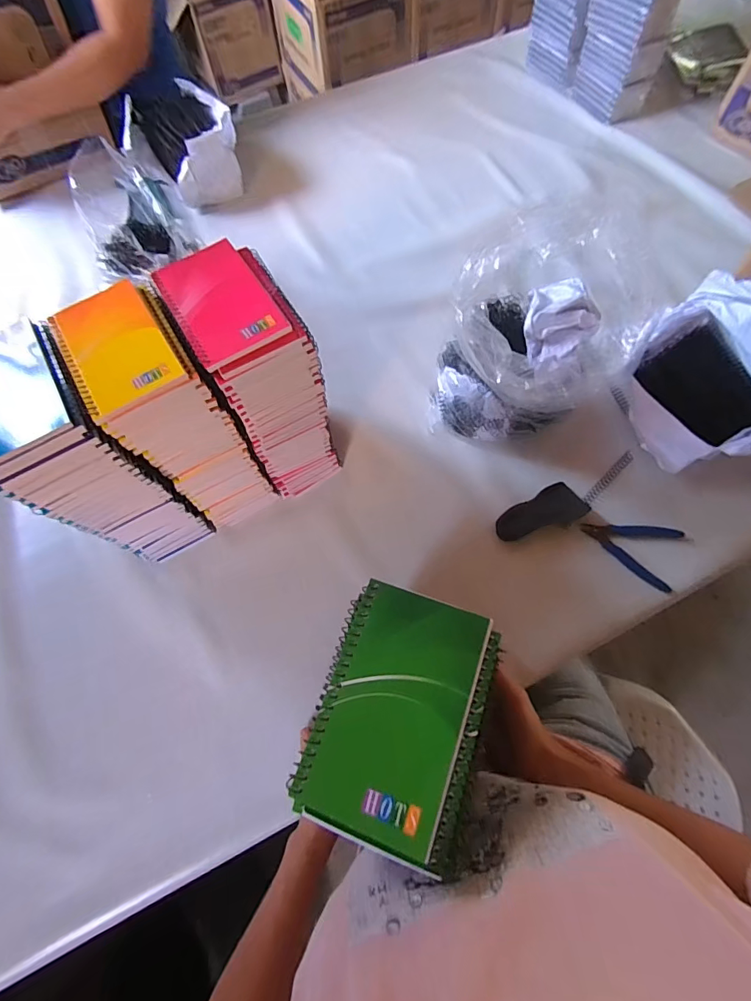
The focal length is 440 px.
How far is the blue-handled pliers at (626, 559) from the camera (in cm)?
57.6
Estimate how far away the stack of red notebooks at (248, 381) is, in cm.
51.0
